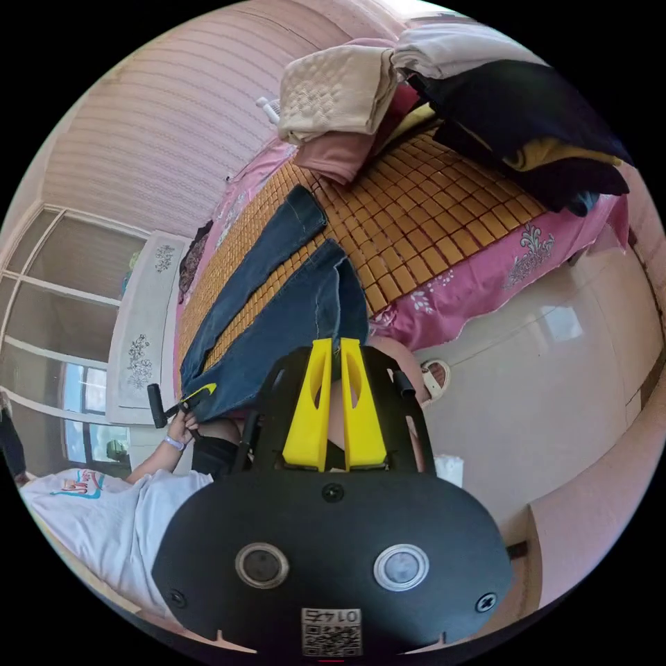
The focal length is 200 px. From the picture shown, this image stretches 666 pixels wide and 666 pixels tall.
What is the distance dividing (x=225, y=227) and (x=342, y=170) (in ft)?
2.903

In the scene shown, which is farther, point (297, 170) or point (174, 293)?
point (174, 293)

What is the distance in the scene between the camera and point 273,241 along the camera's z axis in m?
0.417

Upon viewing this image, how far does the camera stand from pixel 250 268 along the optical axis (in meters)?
0.467

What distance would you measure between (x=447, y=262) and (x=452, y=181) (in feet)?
0.443

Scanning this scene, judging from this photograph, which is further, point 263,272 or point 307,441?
point 263,272

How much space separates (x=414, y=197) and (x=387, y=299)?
0.528 ft

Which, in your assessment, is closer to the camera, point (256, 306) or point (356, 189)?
point (356, 189)

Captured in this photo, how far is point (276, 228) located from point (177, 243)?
177.4 centimetres

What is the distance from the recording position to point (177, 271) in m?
1.299

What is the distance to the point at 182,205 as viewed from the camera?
1.162 m

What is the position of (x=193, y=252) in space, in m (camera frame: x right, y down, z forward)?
(-0.964, -0.589, 1.044)

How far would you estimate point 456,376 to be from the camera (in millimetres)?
533

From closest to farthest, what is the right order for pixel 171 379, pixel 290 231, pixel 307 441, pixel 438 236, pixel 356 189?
pixel 307 441, pixel 438 236, pixel 356 189, pixel 290 231, pixel 171 379

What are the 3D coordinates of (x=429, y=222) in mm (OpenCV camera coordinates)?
(120, -147, 204)

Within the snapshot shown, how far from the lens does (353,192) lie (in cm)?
29.4

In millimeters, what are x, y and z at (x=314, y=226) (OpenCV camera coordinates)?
(-39, -209, 328)

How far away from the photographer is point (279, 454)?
0.058 m

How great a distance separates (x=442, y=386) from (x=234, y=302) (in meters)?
0.647

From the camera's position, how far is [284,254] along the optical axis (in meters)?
0.372

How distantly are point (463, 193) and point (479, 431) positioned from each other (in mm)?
611

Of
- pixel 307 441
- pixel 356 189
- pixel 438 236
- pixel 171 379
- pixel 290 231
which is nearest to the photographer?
pixel 307 441

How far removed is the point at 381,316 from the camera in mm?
249
